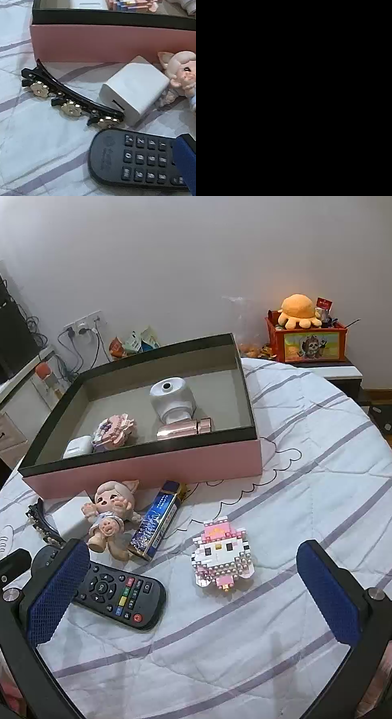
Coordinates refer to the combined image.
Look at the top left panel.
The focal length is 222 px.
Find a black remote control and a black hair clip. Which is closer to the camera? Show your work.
Black remote control: at (142, 163), depth ≈ 14.1 cm
Black hair clip: at (71, 96), depth ≈ 17.3 cm
Compare the depths: 14.1 < 17.3
Closer to the camera: black remote control
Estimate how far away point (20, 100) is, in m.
0.18
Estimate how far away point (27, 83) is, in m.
0.18
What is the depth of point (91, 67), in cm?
20.4
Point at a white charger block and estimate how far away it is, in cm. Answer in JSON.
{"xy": [133, 89], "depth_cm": 17.1}
